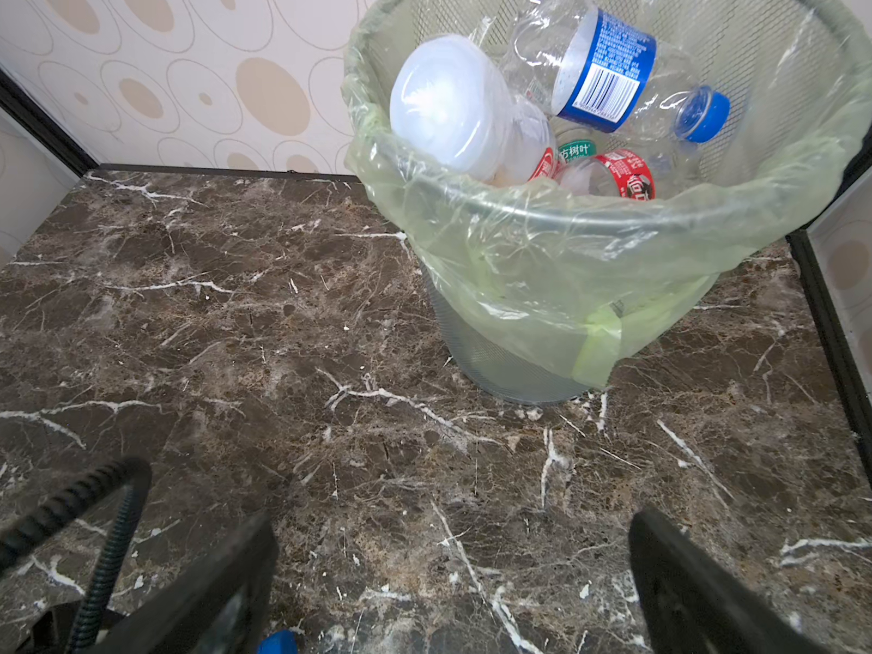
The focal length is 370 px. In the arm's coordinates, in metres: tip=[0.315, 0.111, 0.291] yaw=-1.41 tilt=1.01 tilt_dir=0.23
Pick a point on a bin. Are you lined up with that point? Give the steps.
Bin: at (559, 278)
Where the gripper would land if it went straight down: (479, 551)
Offset right in the picture ≈ 0.043 m
Offset up in the picture ≈ 0.083 m
Picture right, in the arm's axes = (cos(yaw), sin(yaw)) = (cos(-1.41), sin(-1.41)) = (0.160, -0.987)
Picture up, in the arm's axes = (-sin(yaw), cos(yaw)) = (0.987, 0.160)
Move = offset right × picture right + offset up × picture up = 0.043 × (0.160, -0.987) + 0.083 × (0.987, 0.160) = (0.089, -0.029) m
Target = tip + move = (0.315, 0.111) + (0.089, -0.029) = (0.404, 0.082) m
Distance to move = √(0.089² + (-0.029)²) = 0.094 m
Lined up (within 0.02 m)? 0.094 ≥ 0.02, so no
